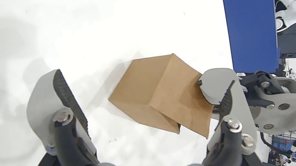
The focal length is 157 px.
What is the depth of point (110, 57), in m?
0.227
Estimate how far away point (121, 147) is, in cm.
24.6
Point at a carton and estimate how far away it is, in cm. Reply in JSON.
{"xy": [156, 92], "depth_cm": 17.2}
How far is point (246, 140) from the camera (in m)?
0.077
